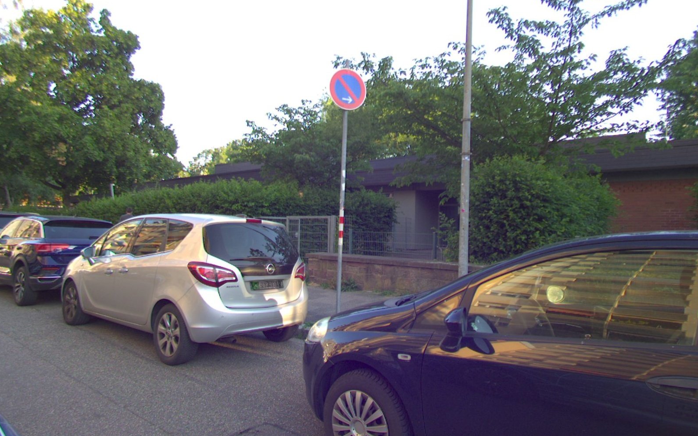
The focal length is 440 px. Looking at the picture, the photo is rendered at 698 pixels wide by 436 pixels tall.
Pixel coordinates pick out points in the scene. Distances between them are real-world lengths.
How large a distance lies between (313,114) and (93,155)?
10979 millimetres

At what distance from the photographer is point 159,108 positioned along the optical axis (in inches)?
945

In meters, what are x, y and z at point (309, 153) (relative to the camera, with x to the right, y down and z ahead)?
(-1.29, -2.02, 14.04)

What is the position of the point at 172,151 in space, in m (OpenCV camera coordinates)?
(-11.03, -4.08, 27.04)

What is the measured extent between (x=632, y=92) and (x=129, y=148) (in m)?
20.2

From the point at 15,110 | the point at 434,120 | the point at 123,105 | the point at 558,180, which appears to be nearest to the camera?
the point at 558,180

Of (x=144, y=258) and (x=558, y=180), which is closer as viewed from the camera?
(x=144, y=258)

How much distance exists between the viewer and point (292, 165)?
1536 cm

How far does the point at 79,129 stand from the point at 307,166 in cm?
1235

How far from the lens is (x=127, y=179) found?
2097 centimetres

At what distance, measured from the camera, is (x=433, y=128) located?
11873mm

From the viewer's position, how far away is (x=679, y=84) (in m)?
9.80

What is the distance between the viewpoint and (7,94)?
64.4ft

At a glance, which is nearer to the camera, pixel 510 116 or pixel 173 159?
pixel 510 116

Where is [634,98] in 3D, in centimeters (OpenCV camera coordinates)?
(617, -253, 951)

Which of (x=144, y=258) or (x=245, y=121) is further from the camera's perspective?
(x=245, y=121)

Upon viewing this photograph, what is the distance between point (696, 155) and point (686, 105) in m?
40.0

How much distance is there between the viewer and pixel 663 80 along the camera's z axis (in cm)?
934

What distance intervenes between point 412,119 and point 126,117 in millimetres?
16520

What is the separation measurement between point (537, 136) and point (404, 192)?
10.8 metres

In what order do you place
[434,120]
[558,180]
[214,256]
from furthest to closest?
[434,120], [558,180], [214,256]

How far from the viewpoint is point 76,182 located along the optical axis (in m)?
23.5

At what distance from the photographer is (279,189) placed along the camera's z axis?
43.3 feet
